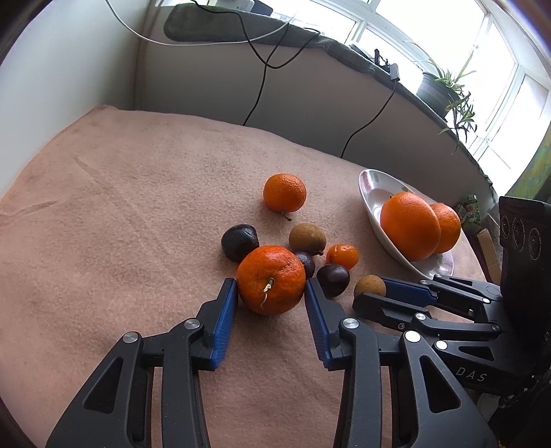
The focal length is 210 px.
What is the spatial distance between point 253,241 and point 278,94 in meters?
0.354

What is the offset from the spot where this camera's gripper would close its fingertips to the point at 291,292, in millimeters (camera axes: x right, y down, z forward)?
(11, -1, -22)

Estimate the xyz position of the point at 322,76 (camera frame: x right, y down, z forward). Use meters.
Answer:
(0.104, -0.304, 0.335)

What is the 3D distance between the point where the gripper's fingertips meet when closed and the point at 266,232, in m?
0.053

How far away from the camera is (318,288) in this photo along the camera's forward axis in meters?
0.106

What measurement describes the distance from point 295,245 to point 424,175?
0.651 metres

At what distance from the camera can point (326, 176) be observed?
0.266 m

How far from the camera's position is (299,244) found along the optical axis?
6.20 inches

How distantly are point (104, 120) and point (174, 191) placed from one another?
0.190 meters

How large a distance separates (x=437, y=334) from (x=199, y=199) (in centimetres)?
19.7

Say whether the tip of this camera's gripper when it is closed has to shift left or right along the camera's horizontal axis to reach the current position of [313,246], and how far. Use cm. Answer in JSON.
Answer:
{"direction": "right", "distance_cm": 3.2}

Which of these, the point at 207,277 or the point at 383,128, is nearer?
the point at 207,277

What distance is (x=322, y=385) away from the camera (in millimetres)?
103

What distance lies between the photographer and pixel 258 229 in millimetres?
172

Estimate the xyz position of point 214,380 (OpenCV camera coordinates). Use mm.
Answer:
(-30, 81, 90)

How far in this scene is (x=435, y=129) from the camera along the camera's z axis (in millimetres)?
417

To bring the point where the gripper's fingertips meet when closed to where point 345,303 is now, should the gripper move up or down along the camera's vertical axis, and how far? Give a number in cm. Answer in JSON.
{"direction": "down", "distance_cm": 2.4}

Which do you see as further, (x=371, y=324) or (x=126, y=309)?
(x=371, y=324)

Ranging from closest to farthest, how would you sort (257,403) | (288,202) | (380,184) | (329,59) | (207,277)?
(257,403) < (207,277) < (288,202) < (380,184) < (329,59)

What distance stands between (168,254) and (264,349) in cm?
8.7

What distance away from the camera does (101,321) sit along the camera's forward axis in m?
0.083

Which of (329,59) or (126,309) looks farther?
(329,59)

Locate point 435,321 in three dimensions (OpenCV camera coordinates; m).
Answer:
(0.097, 0.055, 0.087)

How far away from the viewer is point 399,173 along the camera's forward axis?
1.764 ft

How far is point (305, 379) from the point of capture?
0.104 metres

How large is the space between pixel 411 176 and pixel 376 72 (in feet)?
1.180

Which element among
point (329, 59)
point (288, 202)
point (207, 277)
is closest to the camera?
point (207, 277)
